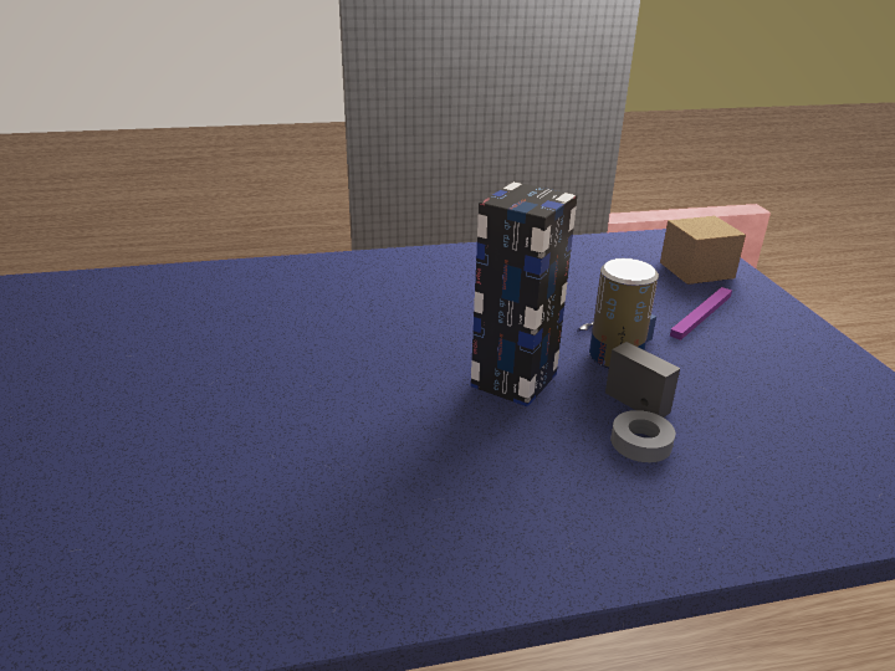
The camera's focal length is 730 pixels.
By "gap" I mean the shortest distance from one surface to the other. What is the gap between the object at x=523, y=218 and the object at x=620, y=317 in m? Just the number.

0.057

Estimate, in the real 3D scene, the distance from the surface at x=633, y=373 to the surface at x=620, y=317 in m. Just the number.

0.077

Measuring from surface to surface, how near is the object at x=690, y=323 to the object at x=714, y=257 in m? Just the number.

0.038

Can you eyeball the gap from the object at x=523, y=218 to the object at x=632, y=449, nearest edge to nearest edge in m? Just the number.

0.097

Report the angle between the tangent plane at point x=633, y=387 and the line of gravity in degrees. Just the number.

0

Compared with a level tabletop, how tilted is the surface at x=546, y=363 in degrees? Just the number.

90

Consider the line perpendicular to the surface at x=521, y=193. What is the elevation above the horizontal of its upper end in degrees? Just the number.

90

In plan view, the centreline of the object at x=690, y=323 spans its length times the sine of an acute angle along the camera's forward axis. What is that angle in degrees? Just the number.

49

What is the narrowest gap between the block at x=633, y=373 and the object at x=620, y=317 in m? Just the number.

0.028

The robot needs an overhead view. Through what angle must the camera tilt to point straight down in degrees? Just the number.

59

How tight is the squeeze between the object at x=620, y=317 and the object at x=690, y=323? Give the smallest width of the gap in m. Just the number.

0.066

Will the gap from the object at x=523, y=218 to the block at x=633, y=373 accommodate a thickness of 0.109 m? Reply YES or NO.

NO.

